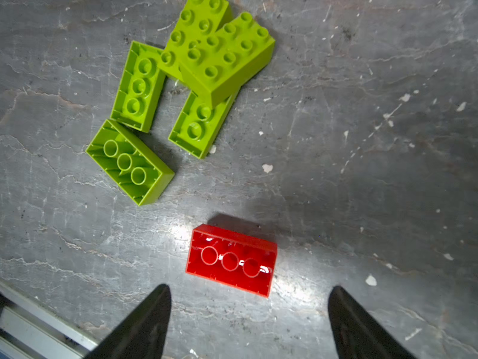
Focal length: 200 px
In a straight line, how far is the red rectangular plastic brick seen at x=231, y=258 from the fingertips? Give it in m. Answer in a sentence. From the fingertips, the distance to the red rectangular plastic brick seen at x=231, y=258 comes to 0.055m.
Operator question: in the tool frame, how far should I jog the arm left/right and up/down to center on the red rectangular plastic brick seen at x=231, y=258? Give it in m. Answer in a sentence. The in-plane displacement from the gripper axis to the red rectangular plastic brick seen at x=231, y=258 amounts to 0.012m left and 0.028m down.
